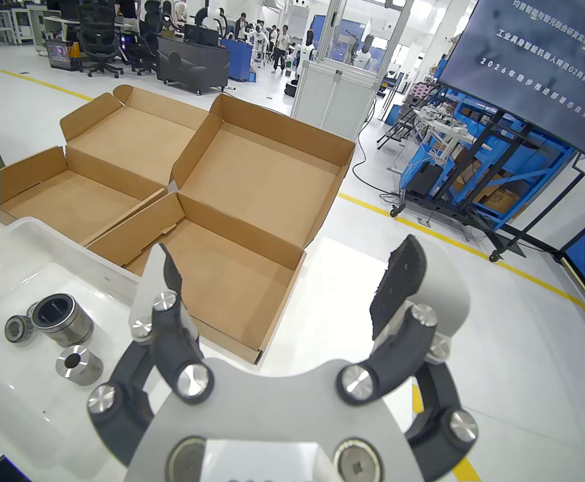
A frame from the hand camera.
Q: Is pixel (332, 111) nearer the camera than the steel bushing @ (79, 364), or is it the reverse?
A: Between pixel (332, 111) and the steel bushing @ (79, 364), the lens is nearest to the steel bushing @ (79, 364).
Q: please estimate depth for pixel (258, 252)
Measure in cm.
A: Along the camera's viewing axis, pixel (258, 252) is 48 cm out.
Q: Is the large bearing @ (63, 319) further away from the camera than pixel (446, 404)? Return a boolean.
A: true
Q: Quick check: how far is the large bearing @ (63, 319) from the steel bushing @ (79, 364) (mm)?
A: Straight-line distance, the large bearing @ (63, 319) to the steel bushing @ (79, 364): 60 mm.
